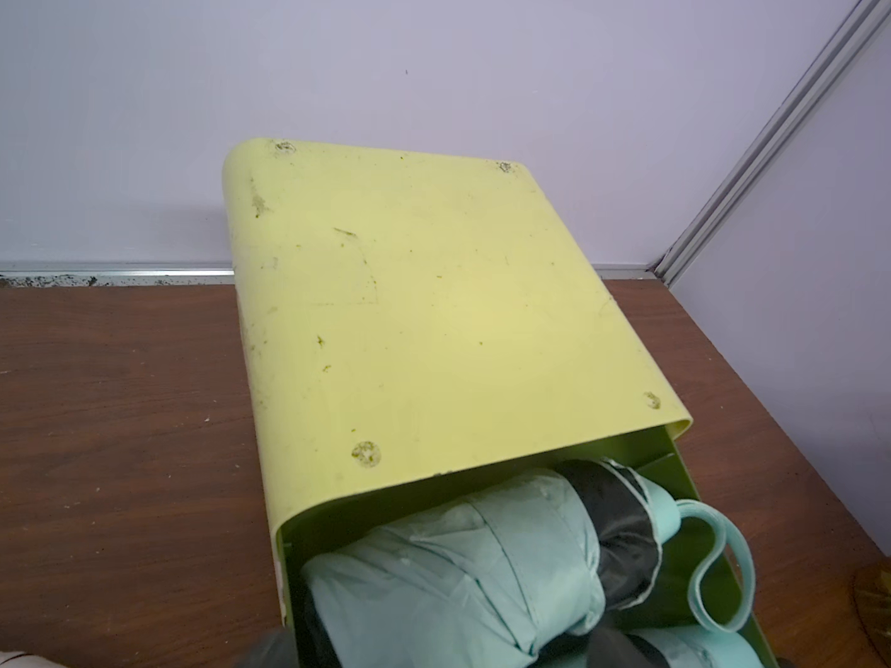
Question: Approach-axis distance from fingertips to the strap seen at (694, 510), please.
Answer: approximately 9.6 cm

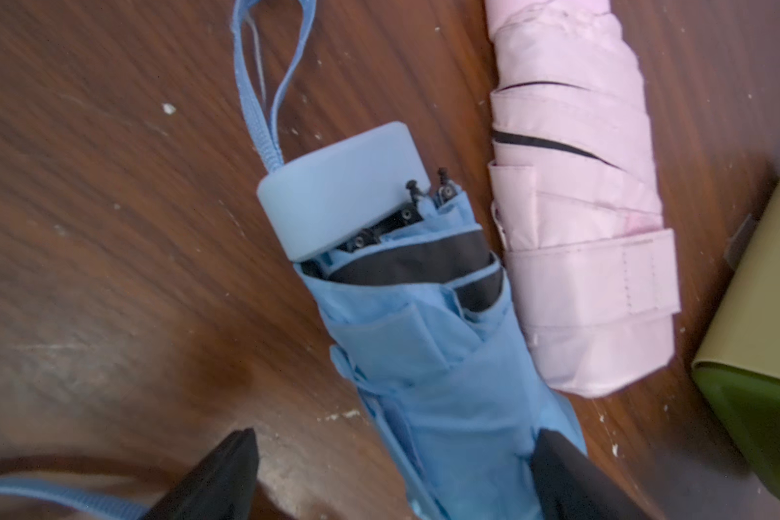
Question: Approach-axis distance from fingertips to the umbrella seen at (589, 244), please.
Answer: approximately 5.3 cm

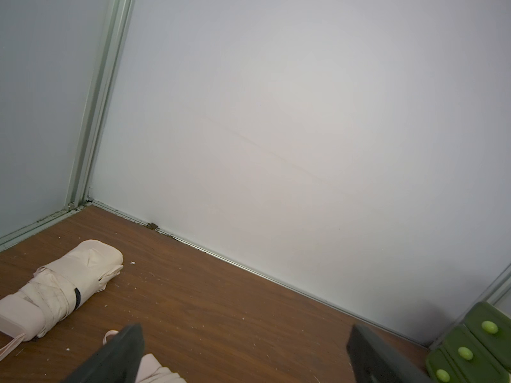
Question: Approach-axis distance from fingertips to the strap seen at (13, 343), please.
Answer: approximately 7.2 cm

